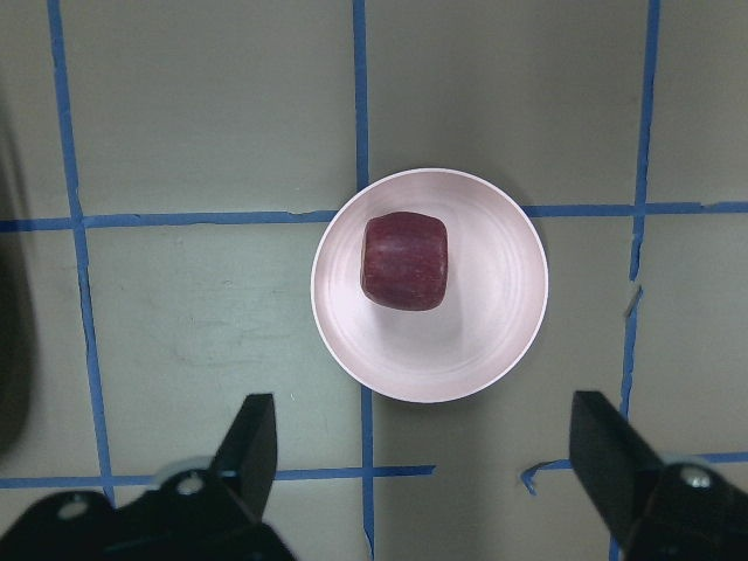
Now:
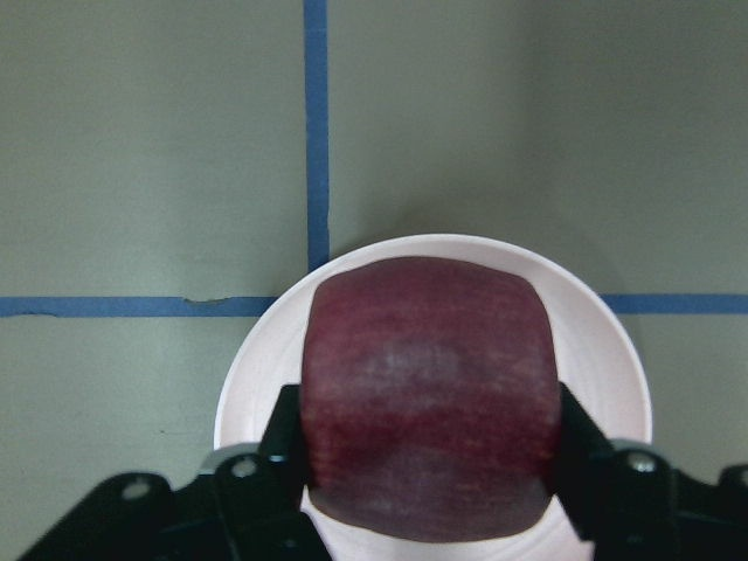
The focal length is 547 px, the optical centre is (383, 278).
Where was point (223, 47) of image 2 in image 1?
[312, 73]
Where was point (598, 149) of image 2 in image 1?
[513, 123]
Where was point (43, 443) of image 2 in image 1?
[205, 300]
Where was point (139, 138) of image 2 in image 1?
[266, 123]
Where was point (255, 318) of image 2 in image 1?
[327, 223]
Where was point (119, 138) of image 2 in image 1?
[255, 123]
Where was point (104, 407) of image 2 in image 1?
[241, 277]
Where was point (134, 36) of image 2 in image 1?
[265, 69]
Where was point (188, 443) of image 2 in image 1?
[288, 298]
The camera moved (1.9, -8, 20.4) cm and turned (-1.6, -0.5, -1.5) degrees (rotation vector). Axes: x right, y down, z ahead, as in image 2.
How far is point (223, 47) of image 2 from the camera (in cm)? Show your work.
Same point in image 1: (312, 73)
Lens distortion: small
With the camera's turn undone = (312, 73) rotated by (1.6, 0.5, 1.5) degrees = (322, 54)
Disparity in x = 322 - 223 = 99 px
Pixels from centre = 322 - 383 = -61 px
Depth = (focal length × move right - pixels from centre × move ahead) / disparity = (547 × 1.9 - (-61) × 20.4) / 99 = (1039.3 - (-1244.4)) / 99 = 2283.7 / 99 = 23.1 cm
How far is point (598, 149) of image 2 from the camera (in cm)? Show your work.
Same point in image 1: (513, 123)
Lens distortion: small
With the camera's turn undone = (513, 123) rotated by (1.6, 0.5, 1.5) degrees = (523, 110)
Disparity in x = 523 - 598 = -75 px
Pixels from centre = 523 - 383 = 140 px
Depth = (focal length × move right - pixels from centre × move ahead) / disparity = (547 × 1.9 - 140 × 20.4) / (-75) = (1039.3 - 2856) / (-75) = -1816.7 / (-75) = 24.2 cm
